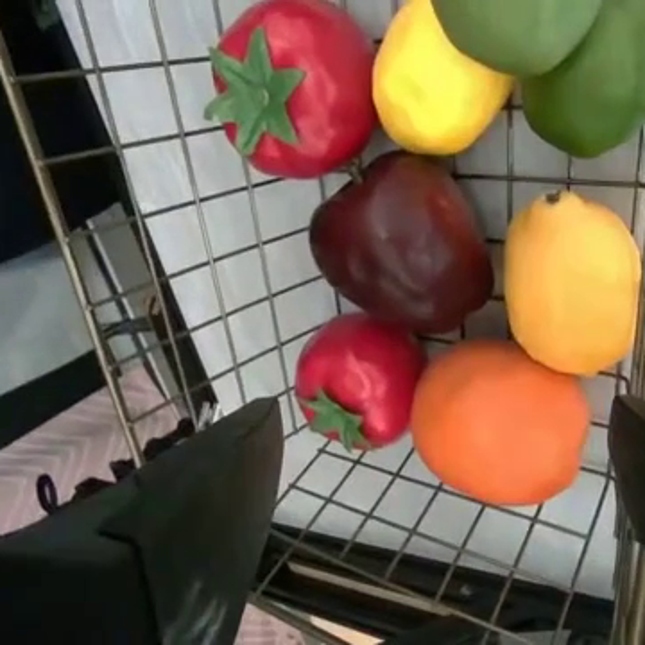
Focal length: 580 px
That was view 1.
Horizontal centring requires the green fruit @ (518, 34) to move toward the left.
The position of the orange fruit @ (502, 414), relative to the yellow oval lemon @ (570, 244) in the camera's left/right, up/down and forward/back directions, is 19 millimetres left, 63 millimetres down and 26 millimetres forward.
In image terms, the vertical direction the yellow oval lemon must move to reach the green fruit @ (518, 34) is up.
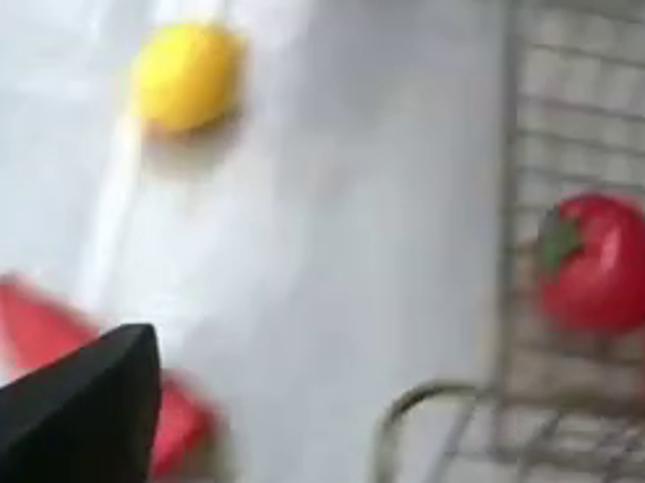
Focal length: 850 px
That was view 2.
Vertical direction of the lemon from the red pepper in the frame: up
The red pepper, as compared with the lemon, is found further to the left in the image.
